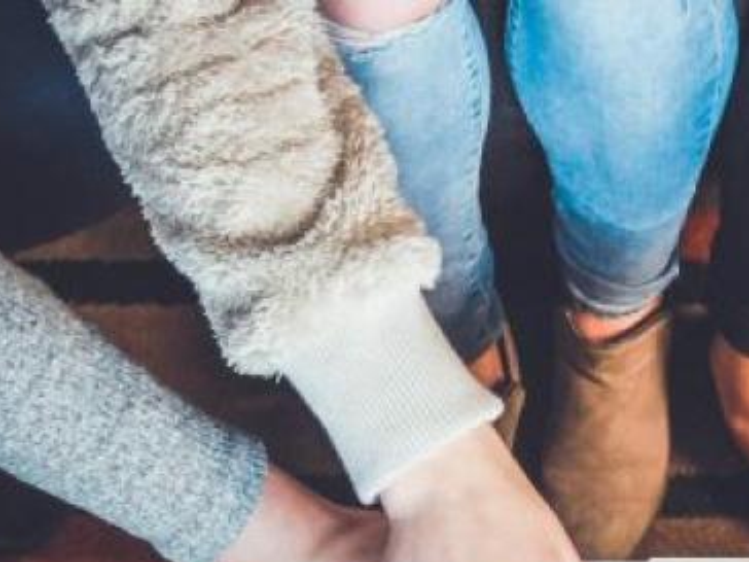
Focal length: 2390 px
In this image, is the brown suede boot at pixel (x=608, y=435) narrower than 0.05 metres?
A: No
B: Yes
A

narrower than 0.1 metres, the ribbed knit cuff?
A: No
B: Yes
B

